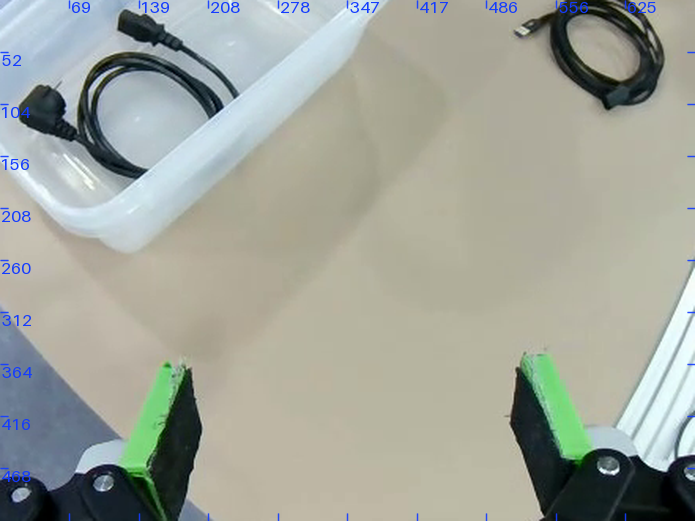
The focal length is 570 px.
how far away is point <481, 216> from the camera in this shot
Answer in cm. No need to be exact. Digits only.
48
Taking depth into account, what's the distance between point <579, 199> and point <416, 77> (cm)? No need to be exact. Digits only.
19
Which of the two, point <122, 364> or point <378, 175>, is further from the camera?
point <378, 175>
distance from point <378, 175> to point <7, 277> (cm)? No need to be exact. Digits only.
33
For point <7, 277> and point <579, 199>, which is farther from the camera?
point <579, 199>
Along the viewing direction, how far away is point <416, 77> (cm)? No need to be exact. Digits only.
52
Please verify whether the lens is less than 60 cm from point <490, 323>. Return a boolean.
true
